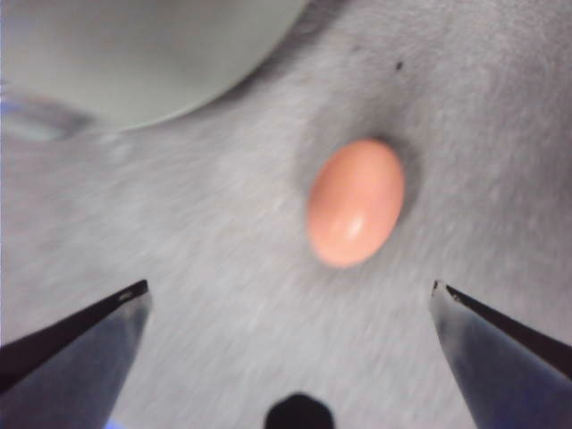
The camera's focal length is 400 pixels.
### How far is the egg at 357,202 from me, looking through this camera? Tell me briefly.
In this image, the depth of the egg at 357,202 is roughly 18 centimetres.

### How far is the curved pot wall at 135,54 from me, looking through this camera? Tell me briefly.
In this image, the depth of the curved pot wall at 135,54 is roughly 14 centimetres.

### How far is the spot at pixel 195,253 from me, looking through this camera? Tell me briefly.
In this image, the depth of the spot at pixel 195,253 is roughly 23 centimetres.

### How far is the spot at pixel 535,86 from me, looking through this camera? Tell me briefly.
In this image, the depth of the spot at pixel 535,86 is roughly 19 centimetres.

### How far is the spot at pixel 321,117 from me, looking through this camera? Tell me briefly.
In this image, the depth of the spot at pixel 321,117 is roughly 22 centimetres.

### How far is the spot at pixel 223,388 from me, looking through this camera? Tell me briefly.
In this image, the depth of the spot at pixel 223,388 is roughly 23 centimetres.

